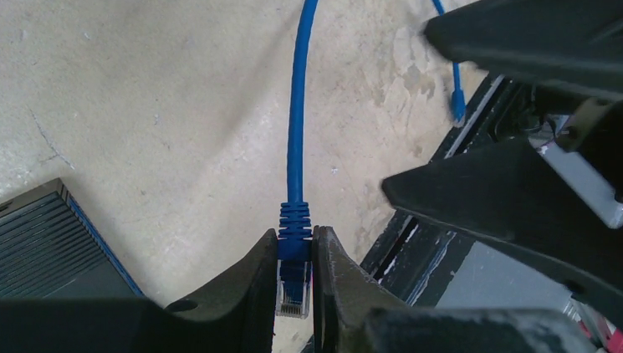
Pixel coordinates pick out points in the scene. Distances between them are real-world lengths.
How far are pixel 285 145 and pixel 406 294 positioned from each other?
24.1 cm

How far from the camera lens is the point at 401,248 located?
0.394m

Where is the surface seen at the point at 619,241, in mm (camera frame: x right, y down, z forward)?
(114, 24, 128)

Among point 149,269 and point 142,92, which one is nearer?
point 142,92

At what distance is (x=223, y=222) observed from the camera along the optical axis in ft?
0.909

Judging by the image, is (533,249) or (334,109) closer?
(533,249)

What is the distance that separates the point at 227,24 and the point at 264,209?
5.54 inches

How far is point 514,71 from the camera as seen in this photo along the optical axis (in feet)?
0.264

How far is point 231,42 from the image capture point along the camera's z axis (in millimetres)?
249

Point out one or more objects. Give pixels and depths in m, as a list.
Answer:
- plug (293, 290): 0.128 m

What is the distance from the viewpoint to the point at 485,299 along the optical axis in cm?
50.6

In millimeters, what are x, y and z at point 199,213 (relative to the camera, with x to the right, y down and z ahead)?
(-82, 27, 265)

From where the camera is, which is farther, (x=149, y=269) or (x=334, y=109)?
(x=334, y=109)

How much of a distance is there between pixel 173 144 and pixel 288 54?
0.108 metres

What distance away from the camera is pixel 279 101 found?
0.279 metres

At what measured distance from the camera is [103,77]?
0.703ft

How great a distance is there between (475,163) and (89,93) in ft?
0.702

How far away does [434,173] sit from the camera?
146 mm
